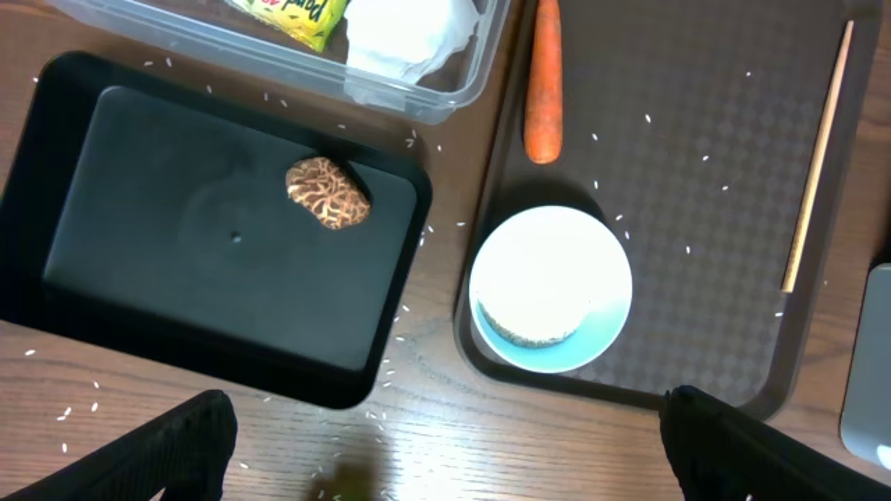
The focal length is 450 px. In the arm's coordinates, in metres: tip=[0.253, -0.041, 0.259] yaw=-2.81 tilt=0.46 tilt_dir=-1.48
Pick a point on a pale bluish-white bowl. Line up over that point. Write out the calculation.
Pale bluish-white bowl: at (561, 356)
Spot straight below the gripper: (407, 288)
Error right in the picture ≈ 0.114 m
Error up in the picture ≈ -0.048 m
Picture right, in the arm's axes = (cos(yaw), sin(yaw)) = (cos(-2.81), sin(-2.81)) = (-0.946, -0.326)
Picture up, in the arm's axes = (-sin(yaw), cos(yaw)) = (0.326, -0.946)
Move = error right × picture right + error up × picture up = 0.114 × (-0.946, -0.326) + (-0.048) × (0.326, -0.946) = (-0.123, 0.008) m
New position = tip + move = (0.253, -0.041) + (-0.123, 0.008) = (0.130, -0.033) m
Length of the move = √((-0.123)² + 0.008²) = 0.123 m
Lined up before moving (within 0.02 m)? 0.123 ≥ 0.02, so no
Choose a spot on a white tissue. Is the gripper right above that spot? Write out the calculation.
White tissue: at (407, 34)
Spot straight below the gripper: (407, 288)
Error right in the picture ≈ -0.004 m
Error up in the picture ≈ 0.189 m
Picture right, in the arm's axes = (cos(yaw), sin(yaw)) = (cos(-2.81), sin(-2.81)) = (-0.946, -0.326)
Picture up, in the arm's axes = (-sin(yaw), cos(yaw)) = (0.326, -0.946)
Move = error right × picture right + error up × picture up = -0.004 × (-0.946, -0.326) + 0.189 × (0.326, -0.946) = (0.065, -0.177) m
New position = tip + move = (0.253, -0.041) + (0.065, -0.177) = (0.318, -0.218) m
Length of the move = √(0.065² + (-0.177)²) = 0.189 m
Lined up (within 0.02 m)? 0.189 ≥ 0.02, so no
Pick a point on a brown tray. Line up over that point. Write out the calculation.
Brown tray: at (698, 75)
Spot straight below the gripper: (407, 288)
Error right in the picture ≈ 0.241 m
Error up in the picture ≈ 0.179 m
Picture right, in the arm's axes = (cos(yaw), sin(yaw)) = (cos(-2.81), sin(-2.81)) = (-0.946, -0.326)
Picture up, in the arm's axes = (-sin(yaw), cos(yaw)) = (0.326, -0.946)
Move = error right × picture right + error up × picture up = 0.241 × (-0.946, -0.326) + 0.179 × (0.326, -0.946) = (-0.170, -0.248) m
New position = tip + move = (0.253, -0.041) + (-0.170, -0.248) = (0.083, -0.289) m
Length of the move = √((-0.170)² + (-0.248)²) = 0.301 m
Lined up before moving (within 0.02 m)? 0.301 ≥ 0.02, so no
